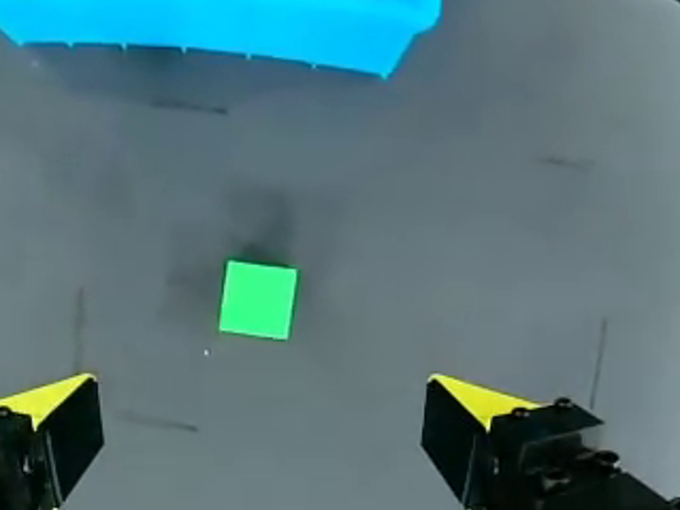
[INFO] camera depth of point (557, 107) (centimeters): 23.6
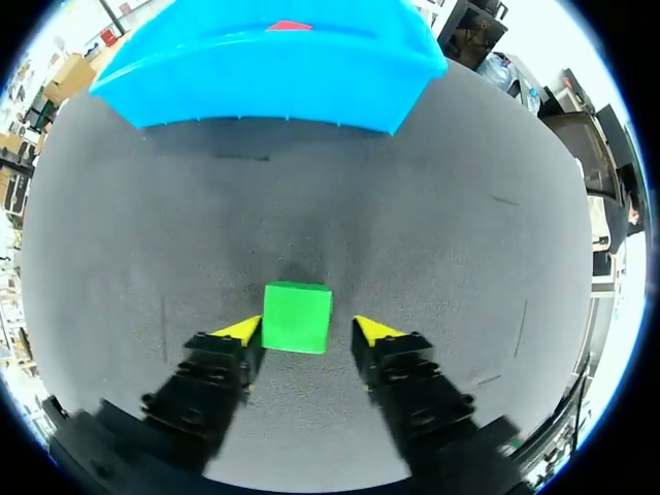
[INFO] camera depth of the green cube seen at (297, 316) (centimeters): 8.7
